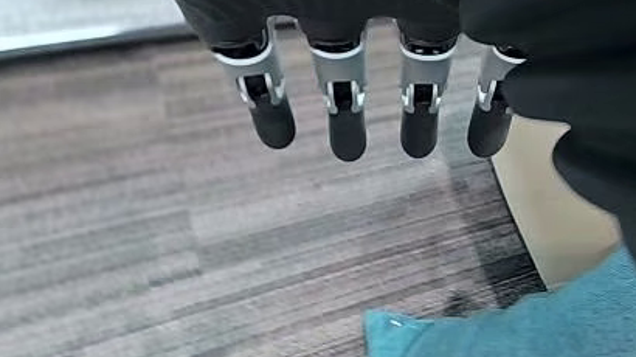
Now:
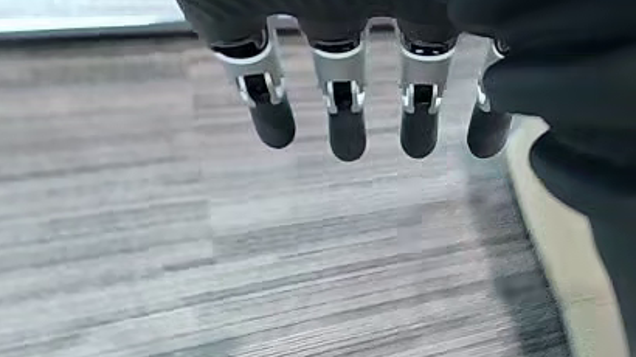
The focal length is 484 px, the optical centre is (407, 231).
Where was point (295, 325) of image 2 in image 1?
[286, 328]
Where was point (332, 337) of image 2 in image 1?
[323, 337]
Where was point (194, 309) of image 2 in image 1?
[183, 321]
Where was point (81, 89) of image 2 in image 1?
[49, 107]
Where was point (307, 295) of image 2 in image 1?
[296, 298]
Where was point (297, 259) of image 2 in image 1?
[282, 263]
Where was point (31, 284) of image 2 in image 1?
[19, 310]
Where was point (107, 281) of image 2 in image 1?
[94, 301]
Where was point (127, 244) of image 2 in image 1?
[111, 262]
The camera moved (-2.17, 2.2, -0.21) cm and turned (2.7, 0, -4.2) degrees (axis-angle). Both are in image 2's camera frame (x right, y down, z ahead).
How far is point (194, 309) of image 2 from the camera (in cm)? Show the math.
Match in image 1: (183, 321)
Lens distortion: small
Corrected for the turn = (183, 321) rotated by (-2.7, 0, 4.2) degrees = (174, 328)
Parallax in x = 174 − 194 = -20 px
Pixels from centre = 174 − 407 = -233 px
Depth = (focal length × move right − pixels from centre × move ahead) ÷ parallax = (484 × (-2.17) − (-233) × (-0.21)) ÷ (-20) = (-1050.28 − 48.93) ÷ (-20) = -1099.21 ÷ (-20) = 55.0 cm
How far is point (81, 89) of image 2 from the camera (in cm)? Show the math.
Match in image 1: (49, 107)
Lens distortion: small
Corrected for the turn = (49, 107) rotated by (-2.7, 0, 4.2) degrees = (62, 106)
Parallax in x = 62 − 81 = -19 px
Pixels from centre = 62 − 407 = -345 px
Depth = (focal length × move right − pixels from centre × move ahead) ÷ parallax = (484 × (-2.17) − (-345) × (-0.21)) ÷ (-19) = (-1050.28 − 72.45) ÷ (-19) = -1122.73 ÷ (-19) = 59.1 cm
